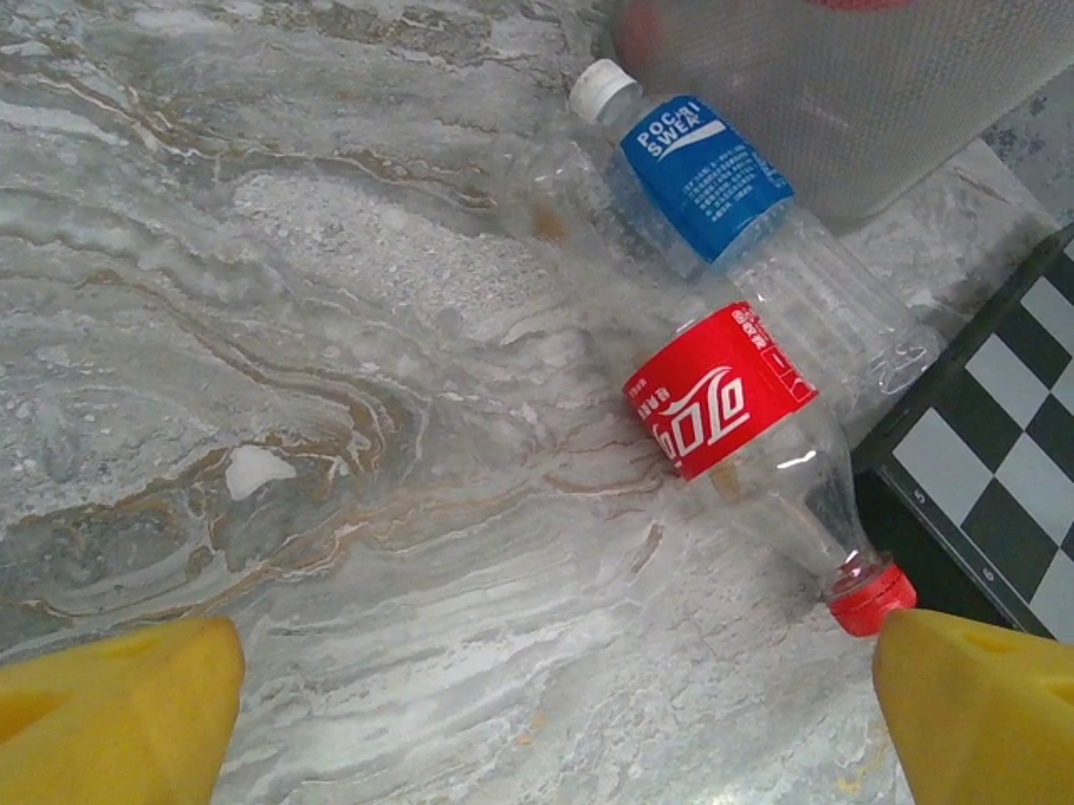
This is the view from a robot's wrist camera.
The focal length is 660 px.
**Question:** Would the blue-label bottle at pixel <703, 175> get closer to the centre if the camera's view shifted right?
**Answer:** yes

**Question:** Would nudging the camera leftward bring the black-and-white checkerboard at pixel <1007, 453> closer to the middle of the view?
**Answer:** no

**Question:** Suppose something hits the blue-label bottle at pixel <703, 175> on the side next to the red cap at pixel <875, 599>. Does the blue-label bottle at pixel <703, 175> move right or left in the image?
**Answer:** left

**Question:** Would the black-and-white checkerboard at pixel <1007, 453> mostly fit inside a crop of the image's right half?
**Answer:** yes

